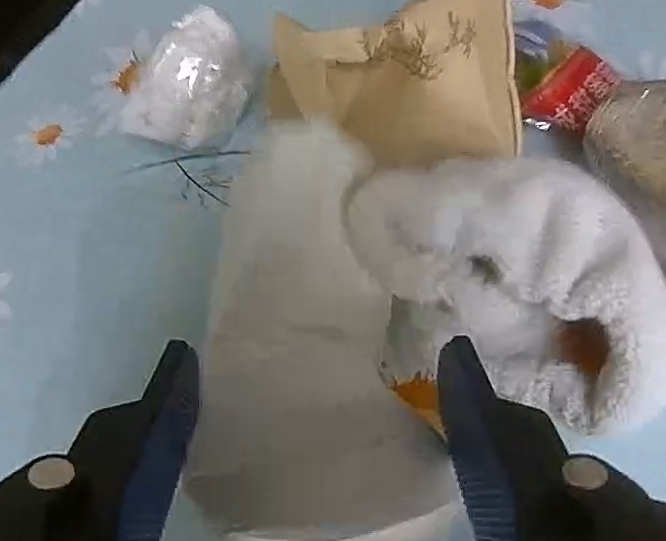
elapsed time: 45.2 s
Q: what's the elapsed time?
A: 45.2 s
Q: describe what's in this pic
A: Two dark gripper fingers are over a light blue floral cloth with a whitish sheet-like item, a fluffy white fabric item, a tan bag and some plastic-wrapped things on it.
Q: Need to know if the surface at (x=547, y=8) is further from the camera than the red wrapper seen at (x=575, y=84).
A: Yes
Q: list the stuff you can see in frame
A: paper bag, white fabric items, clear plastic bundle, red wrapper, floral cloth, gripper fingers
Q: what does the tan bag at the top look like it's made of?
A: paper
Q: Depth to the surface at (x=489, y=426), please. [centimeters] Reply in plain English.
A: In camera coordinates, the surface at (x=489, y=426) has a depth of 9.2 centimeters.
